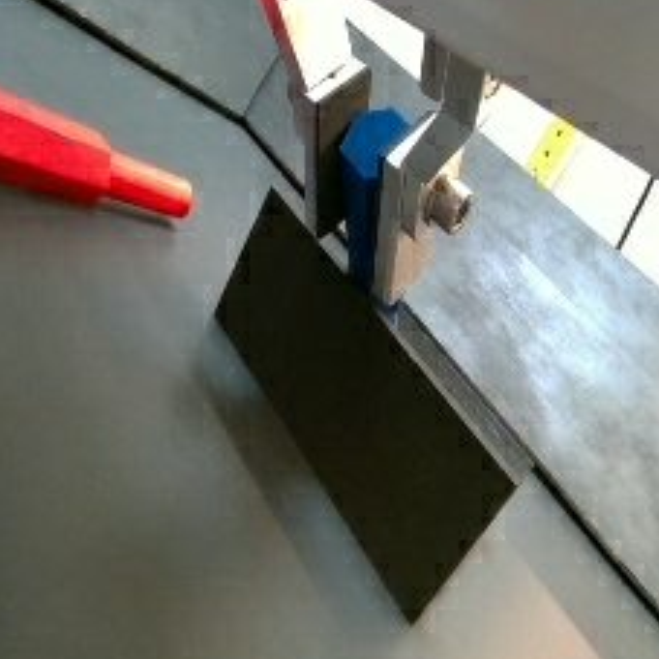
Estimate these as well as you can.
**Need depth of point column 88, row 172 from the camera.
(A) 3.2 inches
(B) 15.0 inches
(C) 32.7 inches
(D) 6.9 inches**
D

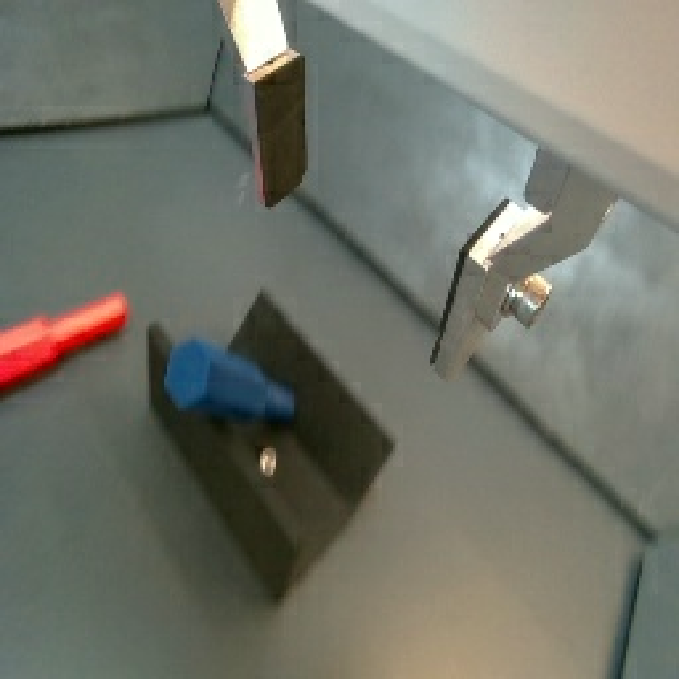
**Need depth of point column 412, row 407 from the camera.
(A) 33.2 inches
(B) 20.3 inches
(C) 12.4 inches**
C

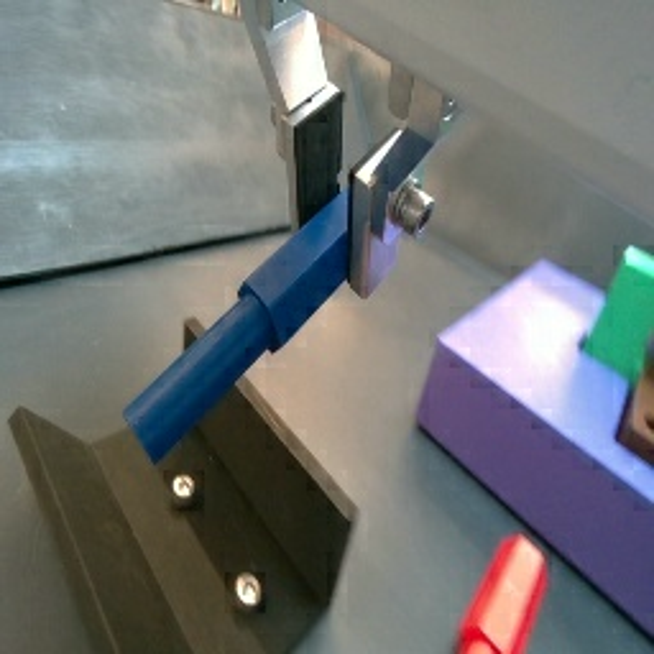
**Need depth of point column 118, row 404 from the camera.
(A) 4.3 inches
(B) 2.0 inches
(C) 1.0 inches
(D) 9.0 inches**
D

